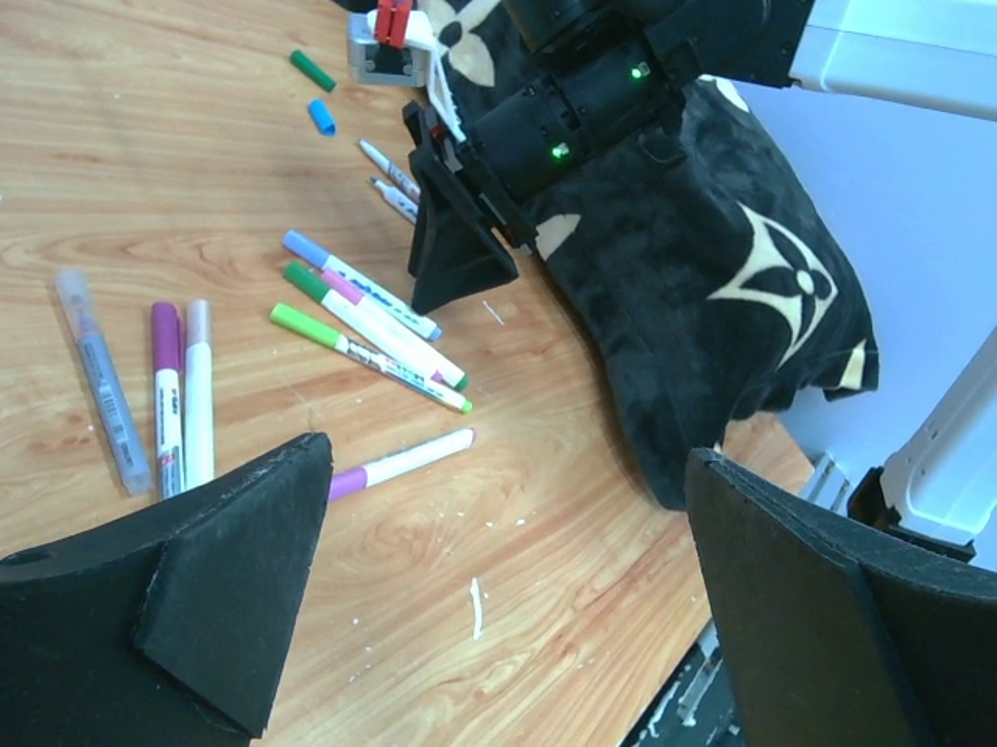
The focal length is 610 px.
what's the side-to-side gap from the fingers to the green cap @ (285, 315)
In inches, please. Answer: My estimate is 5.3 in to the left.
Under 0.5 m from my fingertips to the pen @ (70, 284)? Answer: yes
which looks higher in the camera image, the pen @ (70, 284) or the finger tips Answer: In the camera image, the pen @ (70, 284) appears higher than the finger tips.
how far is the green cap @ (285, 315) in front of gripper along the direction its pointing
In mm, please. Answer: Approximately 177 mm.
